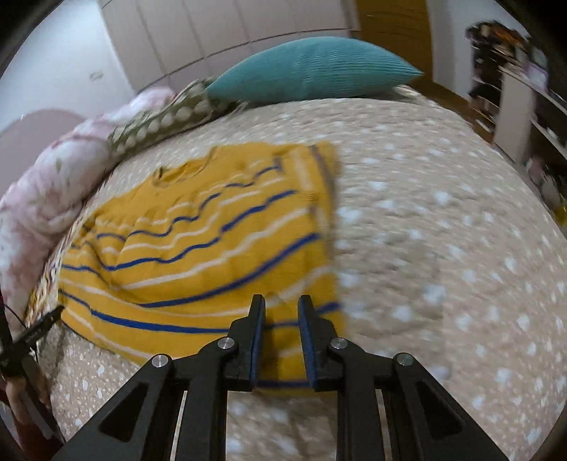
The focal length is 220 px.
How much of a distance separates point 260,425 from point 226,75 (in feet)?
1.733

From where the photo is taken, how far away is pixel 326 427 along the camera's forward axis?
9.3 centimetres

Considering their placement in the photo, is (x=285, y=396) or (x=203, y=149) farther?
(x=203, y=149)

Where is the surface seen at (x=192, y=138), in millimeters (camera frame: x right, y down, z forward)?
(-197, -238, 423)

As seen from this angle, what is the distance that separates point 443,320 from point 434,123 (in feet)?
1.028

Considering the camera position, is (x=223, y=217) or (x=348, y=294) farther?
(x=223, y=217)

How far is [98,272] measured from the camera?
0.164 meters

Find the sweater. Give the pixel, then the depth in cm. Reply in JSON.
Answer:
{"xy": [198, 248], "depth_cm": 15.6}

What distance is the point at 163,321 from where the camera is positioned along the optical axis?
13.2 cm

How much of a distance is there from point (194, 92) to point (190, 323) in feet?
1.621

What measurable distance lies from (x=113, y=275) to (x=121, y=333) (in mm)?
63

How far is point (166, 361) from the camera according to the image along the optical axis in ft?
0.205

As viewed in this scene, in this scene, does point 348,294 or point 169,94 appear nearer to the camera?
point 348,294

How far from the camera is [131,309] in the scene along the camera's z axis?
0.138 m

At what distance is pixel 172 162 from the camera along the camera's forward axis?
1.243ft

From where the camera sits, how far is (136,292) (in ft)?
0.497

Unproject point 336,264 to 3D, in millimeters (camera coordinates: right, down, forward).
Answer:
(43, 16, 158)

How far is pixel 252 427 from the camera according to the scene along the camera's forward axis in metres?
0.100
